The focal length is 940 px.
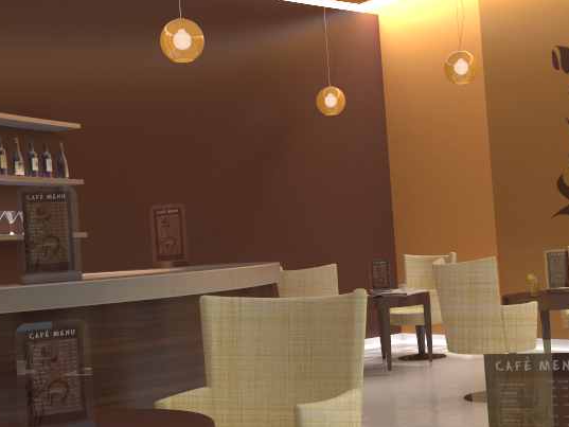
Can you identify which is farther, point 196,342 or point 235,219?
point 235,219

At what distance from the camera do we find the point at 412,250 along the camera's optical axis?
10.5 metres

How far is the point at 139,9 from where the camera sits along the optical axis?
8658 millimetres

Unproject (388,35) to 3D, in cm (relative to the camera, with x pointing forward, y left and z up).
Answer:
(1075, -119, 204)

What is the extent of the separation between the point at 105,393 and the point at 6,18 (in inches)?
169

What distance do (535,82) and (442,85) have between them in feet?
4.12

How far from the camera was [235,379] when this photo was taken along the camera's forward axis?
359 centimetres

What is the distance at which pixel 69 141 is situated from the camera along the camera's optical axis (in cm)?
784

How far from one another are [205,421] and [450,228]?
297 inches

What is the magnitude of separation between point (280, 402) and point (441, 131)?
697 cm

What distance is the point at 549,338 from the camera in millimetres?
7482

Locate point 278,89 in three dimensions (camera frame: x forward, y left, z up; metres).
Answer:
(9.87, 0.06, 1.30)

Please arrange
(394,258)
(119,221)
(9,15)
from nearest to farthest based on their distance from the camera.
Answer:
1. (9,15)
2. (119,221)
3. (394,258)

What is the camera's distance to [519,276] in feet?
30.6

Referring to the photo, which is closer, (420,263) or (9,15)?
(9,15)

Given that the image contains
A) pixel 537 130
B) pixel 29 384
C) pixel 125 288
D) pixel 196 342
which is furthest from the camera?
pixel 537 130

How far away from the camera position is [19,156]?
280 inches

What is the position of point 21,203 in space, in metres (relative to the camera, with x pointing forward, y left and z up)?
(4.05, 1.11, 0.04)

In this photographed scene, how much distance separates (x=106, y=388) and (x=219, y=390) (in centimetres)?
63

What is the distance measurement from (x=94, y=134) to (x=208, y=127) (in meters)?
1.40

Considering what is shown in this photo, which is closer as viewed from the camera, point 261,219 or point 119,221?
point 119,221

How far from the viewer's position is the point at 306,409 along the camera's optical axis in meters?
2.96

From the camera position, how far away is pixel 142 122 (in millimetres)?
8578
